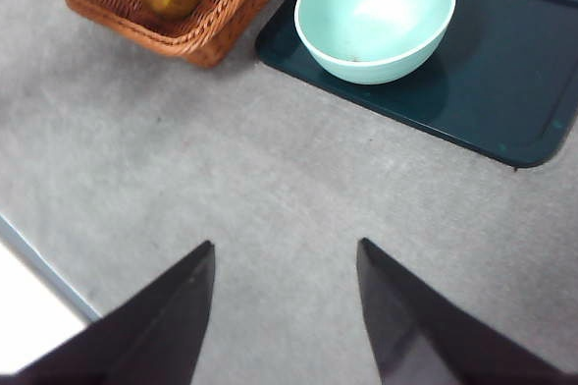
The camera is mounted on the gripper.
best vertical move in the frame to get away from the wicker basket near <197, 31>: down
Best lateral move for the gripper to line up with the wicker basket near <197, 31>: left.
